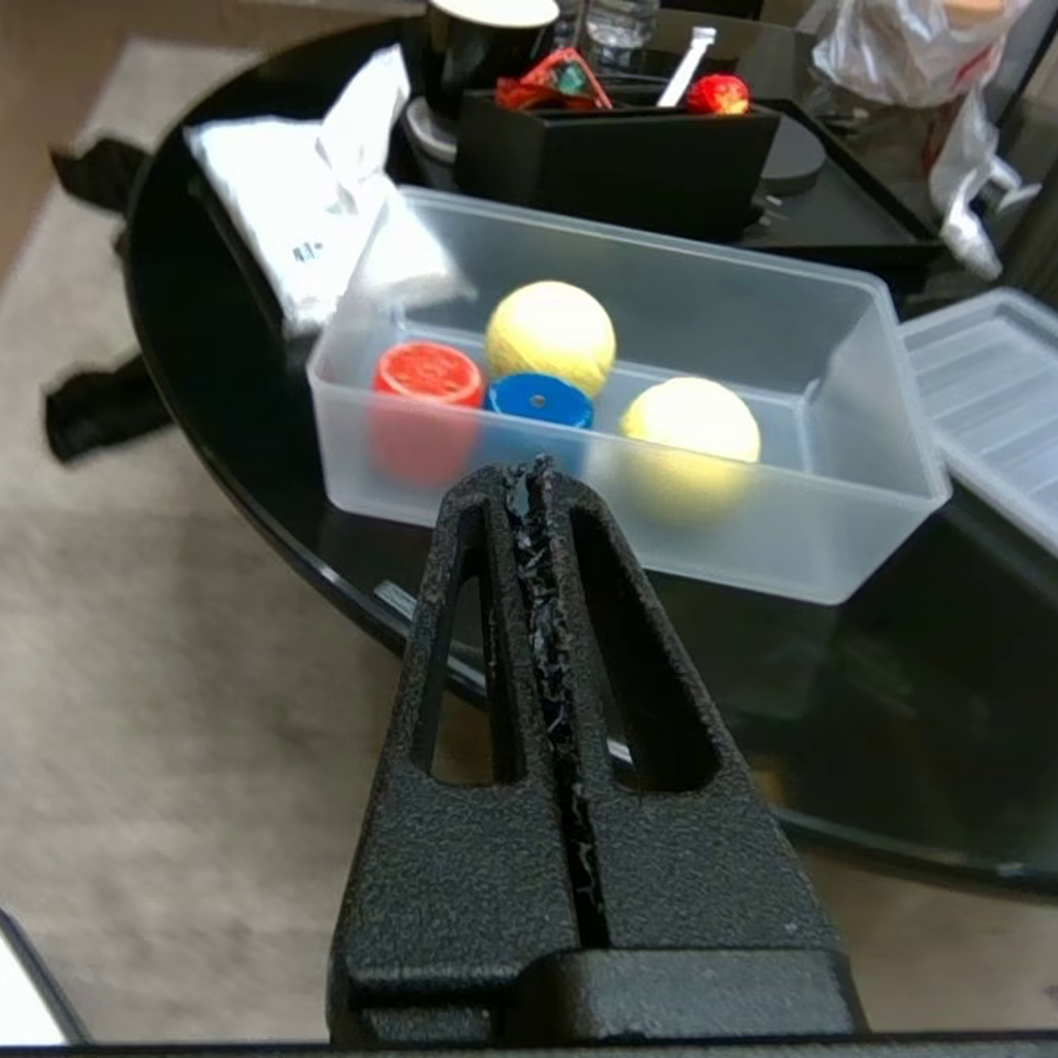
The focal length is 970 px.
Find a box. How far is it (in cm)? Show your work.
Position in the image: (778, 544)
Opposite edges: (321, 339), (936, 457)
Size in the image = √((936 − 321)² + (457 − 339)²) = 626 px
Real size ≈ 25.3 cm
Distance = focal length × real size ÷ size in the image = 970 × 25.3 ÷ 626 = 39.2 cm
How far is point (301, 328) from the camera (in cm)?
51.9
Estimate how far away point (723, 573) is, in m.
0.412
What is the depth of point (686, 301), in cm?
49.4
